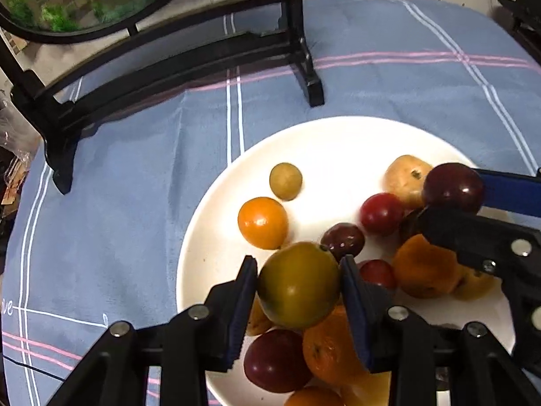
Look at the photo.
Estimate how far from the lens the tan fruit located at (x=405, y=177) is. 18.7 centimetres
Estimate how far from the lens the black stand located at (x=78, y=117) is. 25.8 centimetres
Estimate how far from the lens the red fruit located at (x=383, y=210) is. 17.9 centimetres
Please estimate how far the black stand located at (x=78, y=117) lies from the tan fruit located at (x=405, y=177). 38.4 centimetres
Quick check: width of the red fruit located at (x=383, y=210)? 3.0 centimetres
